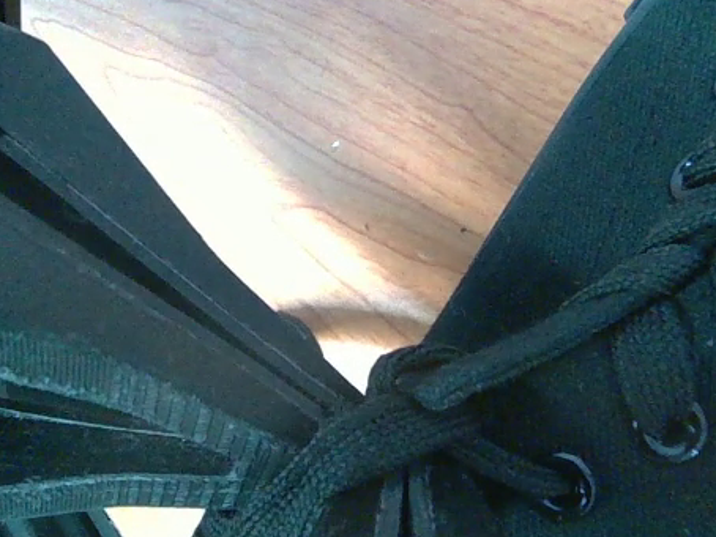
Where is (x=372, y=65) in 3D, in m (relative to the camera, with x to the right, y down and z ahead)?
(0.004, -0.058, 0.175)

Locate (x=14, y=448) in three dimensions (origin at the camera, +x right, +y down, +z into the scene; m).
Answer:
(-0.052, 0.027, 0.098)

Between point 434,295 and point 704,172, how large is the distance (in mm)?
83

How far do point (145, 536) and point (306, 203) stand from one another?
126mm

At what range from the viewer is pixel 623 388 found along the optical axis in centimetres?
7.8

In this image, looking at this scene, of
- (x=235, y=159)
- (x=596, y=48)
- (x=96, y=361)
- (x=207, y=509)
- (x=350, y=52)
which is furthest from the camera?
(x=235, y=159)

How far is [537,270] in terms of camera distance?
0.110 m

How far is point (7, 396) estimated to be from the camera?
0.104m

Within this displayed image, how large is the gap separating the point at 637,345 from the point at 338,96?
12.7cm

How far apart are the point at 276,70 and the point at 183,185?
52 millimetres

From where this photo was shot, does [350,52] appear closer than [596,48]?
No

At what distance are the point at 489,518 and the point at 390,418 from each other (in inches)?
0.70

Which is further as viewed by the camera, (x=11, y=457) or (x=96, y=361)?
(x=11, y=457)

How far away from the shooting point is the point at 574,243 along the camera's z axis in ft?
0.345

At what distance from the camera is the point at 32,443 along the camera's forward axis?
0.098 meters

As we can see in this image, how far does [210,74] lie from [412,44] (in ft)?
0.259

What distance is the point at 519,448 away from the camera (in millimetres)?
83

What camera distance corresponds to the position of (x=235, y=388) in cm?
8.1

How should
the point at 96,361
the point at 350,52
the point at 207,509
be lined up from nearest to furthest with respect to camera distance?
1. the point at 96,361
2. the point at 207,509
3. the point at 350,52

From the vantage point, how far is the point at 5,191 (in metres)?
0.087

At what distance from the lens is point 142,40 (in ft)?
0.769

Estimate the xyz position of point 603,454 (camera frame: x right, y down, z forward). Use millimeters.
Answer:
(32, 25, 80)

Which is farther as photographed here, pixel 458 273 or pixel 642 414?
pixel 458 273
